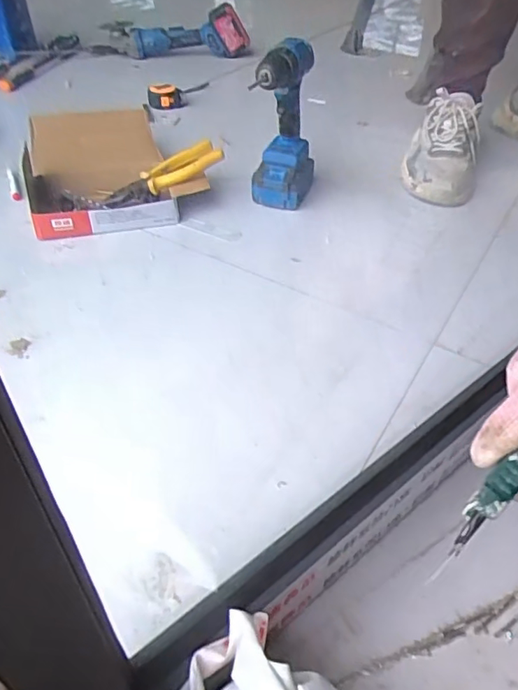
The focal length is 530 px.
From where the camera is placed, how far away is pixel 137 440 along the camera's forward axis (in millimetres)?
513

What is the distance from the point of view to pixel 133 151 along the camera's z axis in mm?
915

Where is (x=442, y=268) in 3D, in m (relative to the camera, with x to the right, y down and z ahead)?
(0.261, -0.110, 0.746)

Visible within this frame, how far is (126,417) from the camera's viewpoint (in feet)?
1.76

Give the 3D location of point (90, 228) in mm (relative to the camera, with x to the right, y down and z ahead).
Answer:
(-246, -171, 774)

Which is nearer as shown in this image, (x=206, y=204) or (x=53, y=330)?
(x=53, y=330)

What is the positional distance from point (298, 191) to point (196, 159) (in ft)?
0.56

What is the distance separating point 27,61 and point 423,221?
1.17m

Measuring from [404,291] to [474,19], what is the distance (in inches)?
18.46

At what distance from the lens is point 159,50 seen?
4.764 feet

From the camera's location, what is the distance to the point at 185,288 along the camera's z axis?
70.0cm

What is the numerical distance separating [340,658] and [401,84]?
1395mm

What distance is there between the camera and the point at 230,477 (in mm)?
487

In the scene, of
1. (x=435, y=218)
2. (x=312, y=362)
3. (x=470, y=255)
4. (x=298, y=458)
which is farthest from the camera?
(x=435, y=218)

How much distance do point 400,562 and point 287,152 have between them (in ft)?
2.06

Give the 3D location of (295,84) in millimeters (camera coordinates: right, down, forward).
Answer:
(51, -368, 731)

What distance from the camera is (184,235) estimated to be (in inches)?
31.09

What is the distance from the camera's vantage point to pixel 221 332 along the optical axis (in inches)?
25.09

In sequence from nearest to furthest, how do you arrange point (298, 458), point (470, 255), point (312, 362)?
point (298, 458)
point (312, 362)
point (470, 255)

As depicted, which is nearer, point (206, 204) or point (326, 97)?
point (206, 204)

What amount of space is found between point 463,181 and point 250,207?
35.1 centimetres

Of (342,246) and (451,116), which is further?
(451,116)

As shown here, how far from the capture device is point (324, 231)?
2.655 feet
